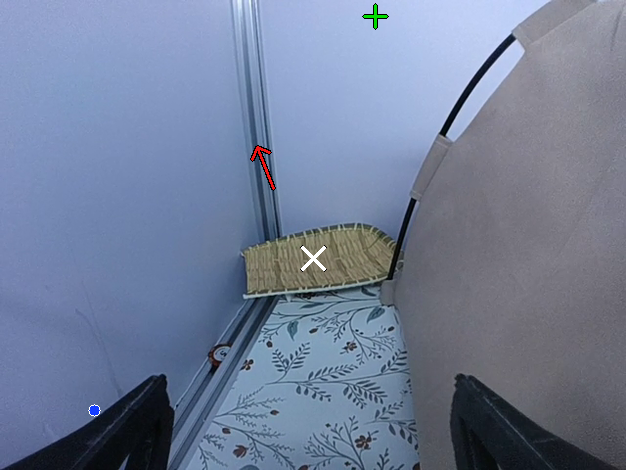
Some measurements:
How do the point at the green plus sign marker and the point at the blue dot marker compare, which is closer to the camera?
point at the blue dot marker

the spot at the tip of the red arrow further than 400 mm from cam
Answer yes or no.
yes

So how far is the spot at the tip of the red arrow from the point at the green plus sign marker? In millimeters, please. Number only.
260

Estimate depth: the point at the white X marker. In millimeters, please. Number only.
481

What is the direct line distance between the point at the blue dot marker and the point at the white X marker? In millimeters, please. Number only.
346

